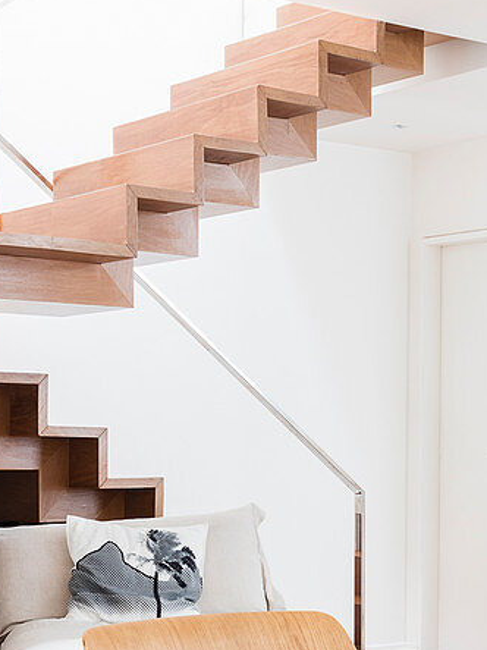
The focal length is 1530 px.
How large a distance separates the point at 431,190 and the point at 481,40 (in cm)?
213

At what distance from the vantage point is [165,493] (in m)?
6.90

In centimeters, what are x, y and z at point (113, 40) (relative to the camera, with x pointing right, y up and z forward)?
(-52, 115, 642)

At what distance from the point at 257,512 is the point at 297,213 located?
97.0 inches

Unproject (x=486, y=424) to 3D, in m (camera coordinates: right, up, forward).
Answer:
(1.18, -0.48, 7.35)

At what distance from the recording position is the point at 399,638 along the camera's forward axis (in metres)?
7.56

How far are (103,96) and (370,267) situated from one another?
174cm

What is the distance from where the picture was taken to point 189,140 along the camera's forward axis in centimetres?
544

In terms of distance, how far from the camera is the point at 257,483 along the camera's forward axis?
6.65 meters

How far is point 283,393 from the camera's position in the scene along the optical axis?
24.1 feet

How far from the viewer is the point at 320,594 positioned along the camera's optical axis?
18.6ft

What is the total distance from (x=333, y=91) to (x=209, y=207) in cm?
70

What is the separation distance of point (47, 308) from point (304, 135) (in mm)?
1163

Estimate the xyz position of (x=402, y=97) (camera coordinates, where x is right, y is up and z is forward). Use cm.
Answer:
(68, 96, 658)

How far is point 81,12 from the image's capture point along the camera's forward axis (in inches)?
246

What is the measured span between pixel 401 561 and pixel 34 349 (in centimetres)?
226

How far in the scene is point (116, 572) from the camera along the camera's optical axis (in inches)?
192

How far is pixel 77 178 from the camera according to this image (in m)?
6.22
